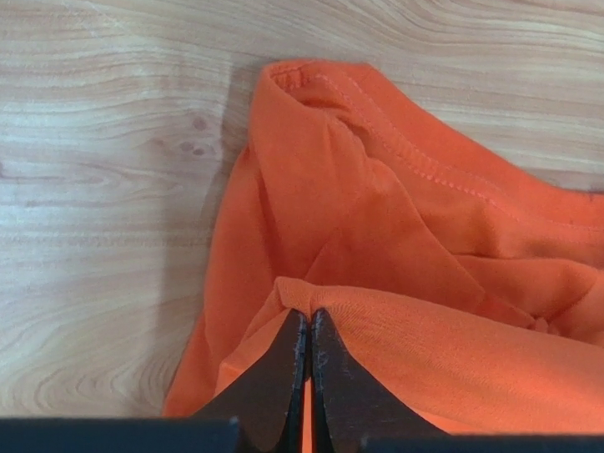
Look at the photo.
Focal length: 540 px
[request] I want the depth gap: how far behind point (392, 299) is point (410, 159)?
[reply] About 9.0cm.
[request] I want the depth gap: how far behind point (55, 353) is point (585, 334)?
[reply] About 7.6cm.
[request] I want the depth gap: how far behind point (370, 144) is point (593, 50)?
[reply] About 4.1cm.
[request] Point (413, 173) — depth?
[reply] About 25.5cm.
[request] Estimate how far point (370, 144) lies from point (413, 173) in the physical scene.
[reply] About 2.6cm.
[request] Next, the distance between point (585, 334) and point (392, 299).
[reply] About 19.2cm.
